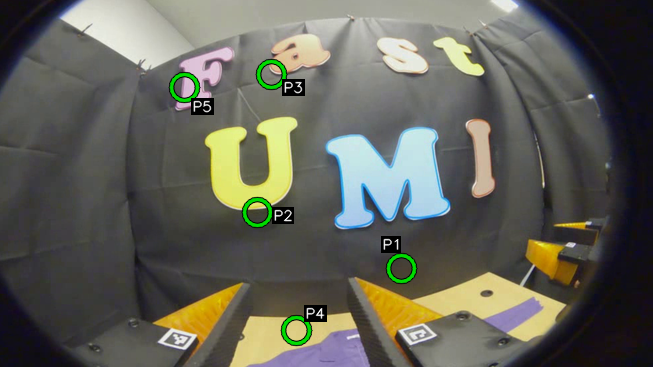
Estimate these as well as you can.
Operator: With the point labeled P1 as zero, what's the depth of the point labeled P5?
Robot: The point labeled P5 is farther by 10.4 centimetres.
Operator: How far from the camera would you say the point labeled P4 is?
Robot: Roughly 54.3 centimetres.
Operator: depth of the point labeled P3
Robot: I'd say 80.5 centimetres.
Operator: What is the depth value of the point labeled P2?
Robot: 70.1 centimetres.
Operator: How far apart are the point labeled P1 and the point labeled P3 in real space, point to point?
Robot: About 103.2 centimetres apart.
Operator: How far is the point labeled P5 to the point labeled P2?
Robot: roughly 81.0 centimetres
